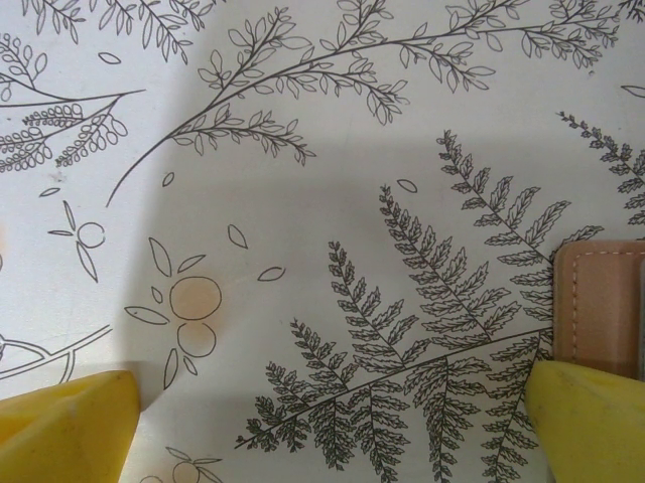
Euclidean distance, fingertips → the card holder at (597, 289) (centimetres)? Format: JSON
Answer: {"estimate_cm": 6.4}
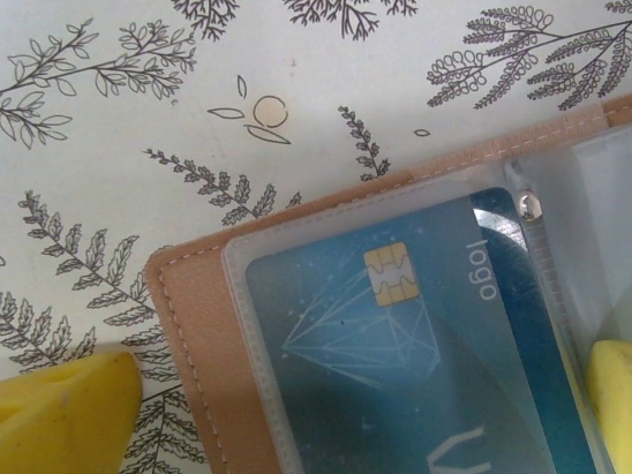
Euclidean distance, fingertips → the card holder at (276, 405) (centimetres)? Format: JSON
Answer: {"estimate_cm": 1.9}
